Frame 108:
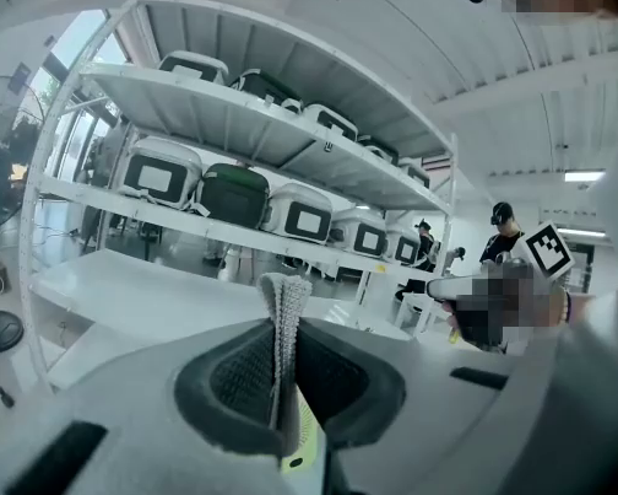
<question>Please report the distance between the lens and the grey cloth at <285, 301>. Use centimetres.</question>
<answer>10.2 centimeters.</answer>
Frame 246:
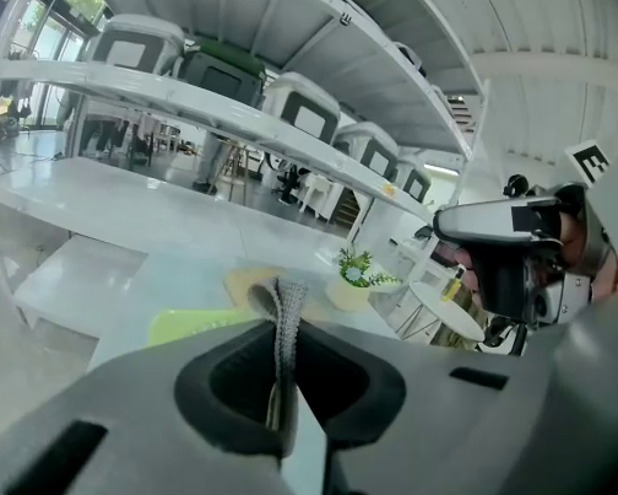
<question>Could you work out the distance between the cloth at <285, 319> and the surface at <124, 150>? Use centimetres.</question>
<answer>351.6 centimeters.</answer>
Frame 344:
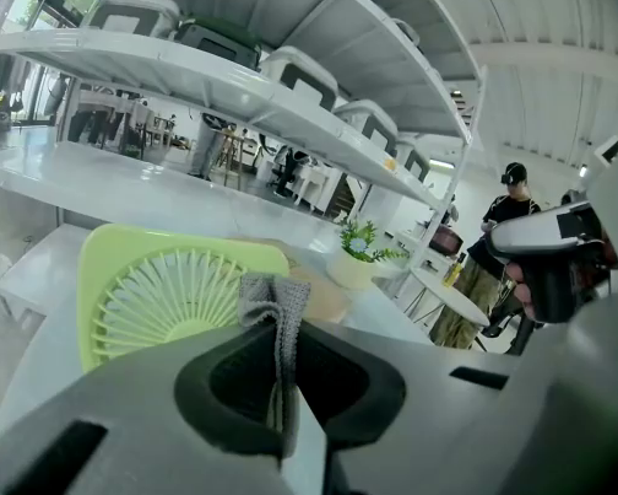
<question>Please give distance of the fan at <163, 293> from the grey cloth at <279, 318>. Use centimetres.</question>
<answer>6.4 centimeters.</answer>
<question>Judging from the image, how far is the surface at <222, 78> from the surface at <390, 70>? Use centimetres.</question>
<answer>74.5 centimeters.</answer>
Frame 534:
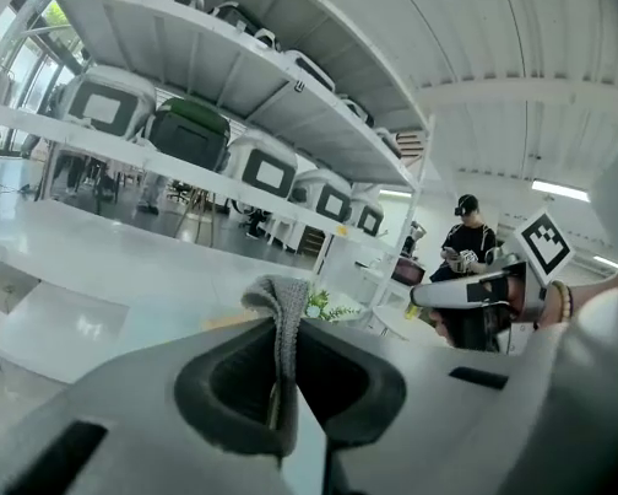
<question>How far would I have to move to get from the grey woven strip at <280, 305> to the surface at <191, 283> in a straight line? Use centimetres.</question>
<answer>64.3 centimeters.</answer>
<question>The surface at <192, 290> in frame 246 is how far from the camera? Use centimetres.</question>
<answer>31.9 centimeters.</answer>
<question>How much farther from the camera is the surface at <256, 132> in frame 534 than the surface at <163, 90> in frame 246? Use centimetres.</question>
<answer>38.8 centimeters.</answer>
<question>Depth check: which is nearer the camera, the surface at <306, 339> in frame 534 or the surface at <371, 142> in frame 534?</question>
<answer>The surface at <306, 339> in frame 534.</answer>
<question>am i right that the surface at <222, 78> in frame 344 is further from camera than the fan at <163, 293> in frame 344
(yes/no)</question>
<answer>Yes.</answer>
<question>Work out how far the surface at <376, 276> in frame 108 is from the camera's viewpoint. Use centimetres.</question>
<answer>159.4 centimeters.</answer>
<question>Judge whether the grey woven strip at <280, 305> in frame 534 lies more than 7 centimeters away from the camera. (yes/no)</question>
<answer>Yes.</answer>
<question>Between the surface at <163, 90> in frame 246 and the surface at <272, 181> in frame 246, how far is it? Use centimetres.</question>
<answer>462.3 centimeters.</answer>
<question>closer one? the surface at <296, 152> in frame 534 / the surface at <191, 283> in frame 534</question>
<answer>The surface at <191, 283> in frame 534.</answer>
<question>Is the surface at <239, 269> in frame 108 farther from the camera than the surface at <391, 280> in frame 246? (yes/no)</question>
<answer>Yes.</answer>
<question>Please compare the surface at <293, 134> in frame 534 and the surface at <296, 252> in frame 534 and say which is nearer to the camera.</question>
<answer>The surface at <293, 134> in frame 534.</answer>
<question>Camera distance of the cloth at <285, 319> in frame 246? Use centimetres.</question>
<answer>9.2 centimeters.</answer>
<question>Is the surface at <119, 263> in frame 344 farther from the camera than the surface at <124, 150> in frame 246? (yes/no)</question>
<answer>No.</answer>
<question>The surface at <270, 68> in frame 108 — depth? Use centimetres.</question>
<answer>69.0 centimeters.</answer>
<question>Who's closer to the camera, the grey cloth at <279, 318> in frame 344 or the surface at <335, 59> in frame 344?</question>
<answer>The grey cloth at <279, 318> in frame 344.</answer>
